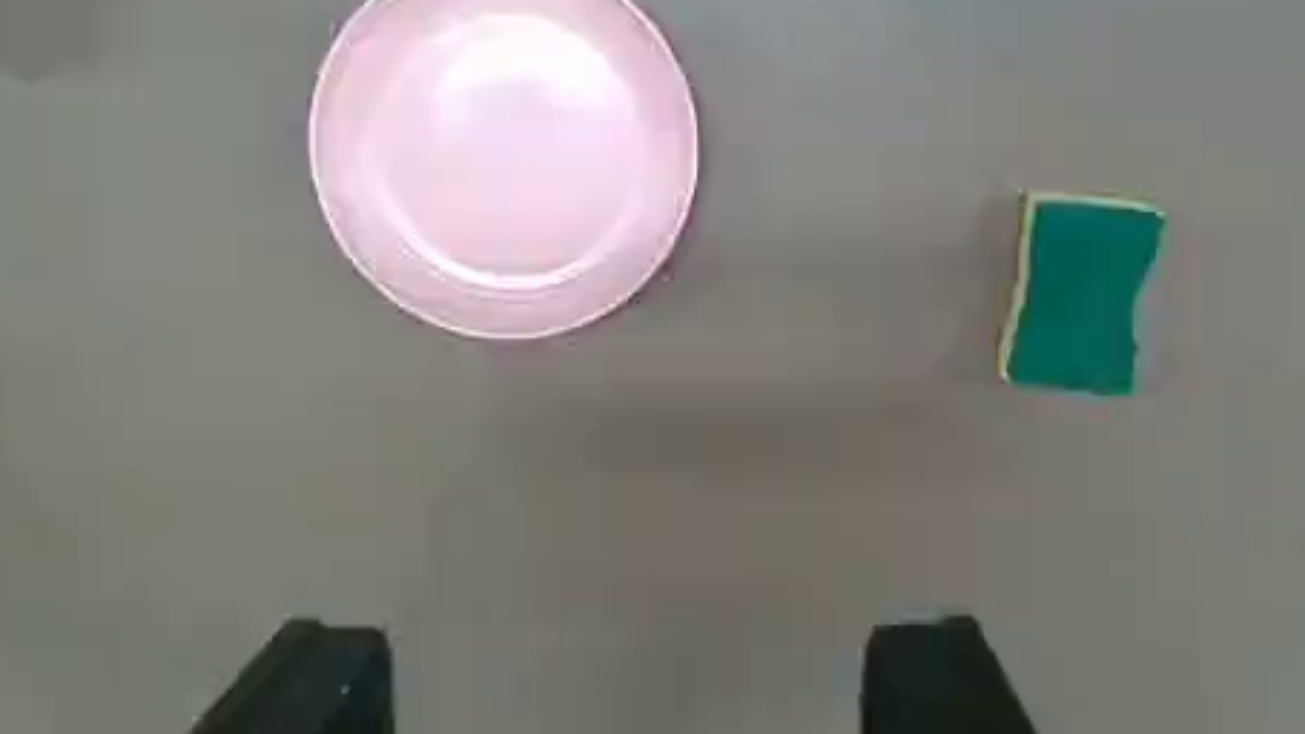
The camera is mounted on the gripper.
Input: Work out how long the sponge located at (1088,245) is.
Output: 4.0 in
